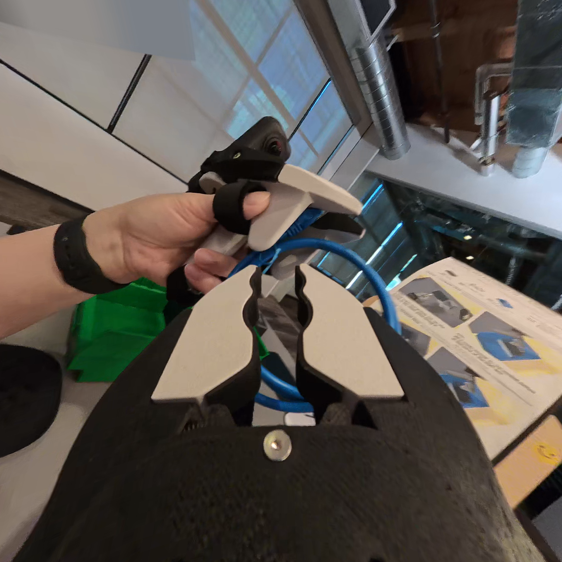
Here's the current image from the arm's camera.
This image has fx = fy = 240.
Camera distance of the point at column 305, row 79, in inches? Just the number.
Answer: 107.9
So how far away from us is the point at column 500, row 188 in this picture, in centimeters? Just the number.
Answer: 237.1
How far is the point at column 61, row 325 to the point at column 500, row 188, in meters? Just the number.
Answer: 3.391
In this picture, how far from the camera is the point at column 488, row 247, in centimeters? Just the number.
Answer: 377.1
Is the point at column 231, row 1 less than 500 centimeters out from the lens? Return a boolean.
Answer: True
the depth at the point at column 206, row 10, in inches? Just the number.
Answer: 79.6
